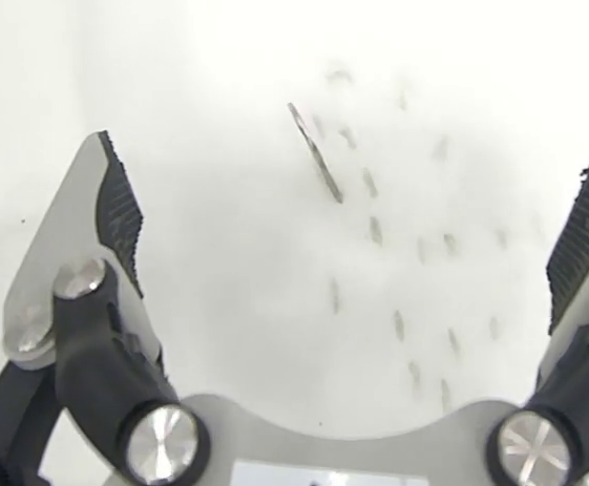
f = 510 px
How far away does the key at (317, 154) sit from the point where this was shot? about 15.6 cm
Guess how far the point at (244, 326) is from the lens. about 16.3 cm
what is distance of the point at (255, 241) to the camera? about 15.9 cm
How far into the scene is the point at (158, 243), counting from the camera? about 16.0 cm
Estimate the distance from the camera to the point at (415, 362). about 16.3 cm
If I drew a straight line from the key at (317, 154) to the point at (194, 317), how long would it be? about 6.2 cm
